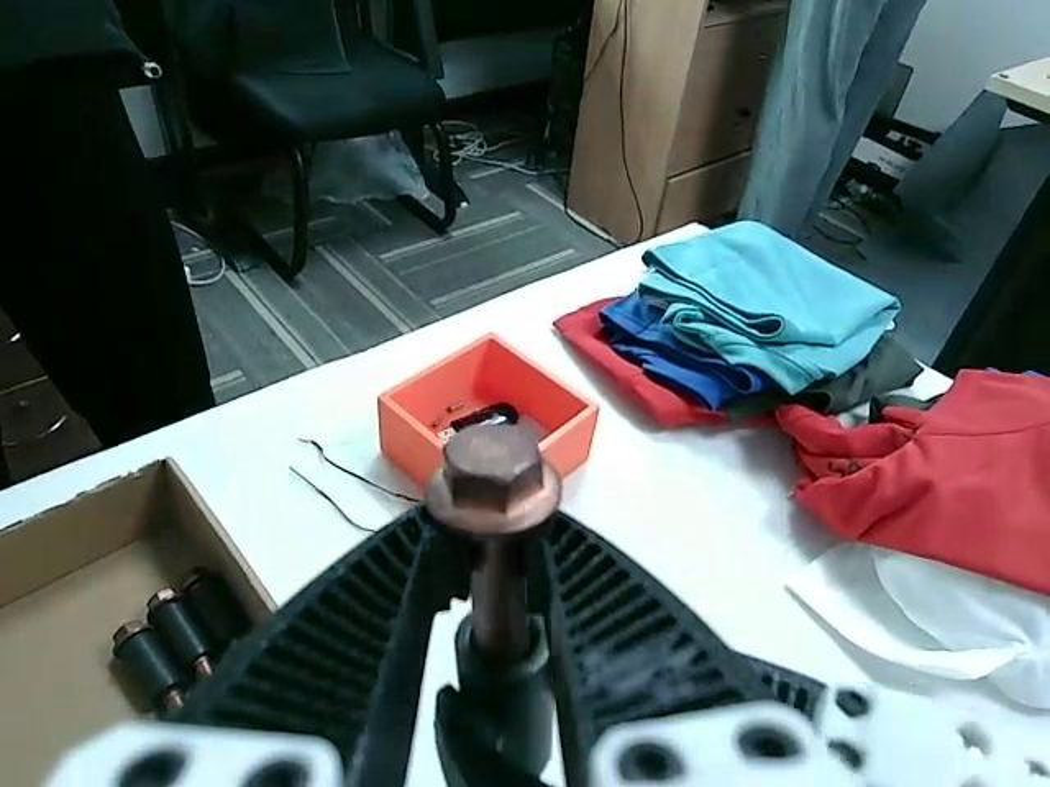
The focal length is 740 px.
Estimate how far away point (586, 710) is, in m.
0.084
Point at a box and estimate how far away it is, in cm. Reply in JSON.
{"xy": [483, 376], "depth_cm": 51.8}
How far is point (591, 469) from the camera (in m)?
0.493
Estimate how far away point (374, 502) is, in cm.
45.5
